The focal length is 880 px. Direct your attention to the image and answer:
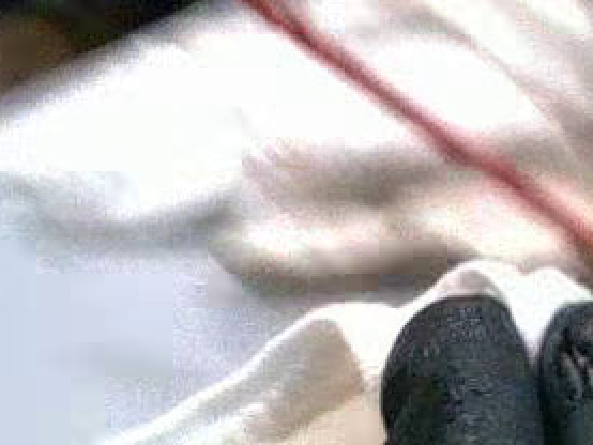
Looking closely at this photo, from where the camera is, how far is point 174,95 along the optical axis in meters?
0.608

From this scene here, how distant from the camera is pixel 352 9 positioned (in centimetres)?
51.2

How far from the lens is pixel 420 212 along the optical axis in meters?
0.384

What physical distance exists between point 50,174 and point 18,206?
0.028 meters

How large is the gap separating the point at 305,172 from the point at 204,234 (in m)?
0.080

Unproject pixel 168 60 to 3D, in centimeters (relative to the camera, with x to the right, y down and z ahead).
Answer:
(-9.2, -11.8, 68.5)

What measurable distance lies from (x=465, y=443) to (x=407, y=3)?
43.8cm

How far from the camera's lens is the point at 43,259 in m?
0.481

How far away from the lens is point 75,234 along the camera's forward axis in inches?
19.20

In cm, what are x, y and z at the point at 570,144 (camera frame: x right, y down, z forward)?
(12.7, -3.6, 39.6)

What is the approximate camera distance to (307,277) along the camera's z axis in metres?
0.383

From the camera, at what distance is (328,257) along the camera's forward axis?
37.3 centimetres

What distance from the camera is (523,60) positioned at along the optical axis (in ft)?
1.342

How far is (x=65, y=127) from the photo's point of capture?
0.612 meters

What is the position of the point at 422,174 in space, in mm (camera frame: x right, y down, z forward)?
(58, -21, 395)
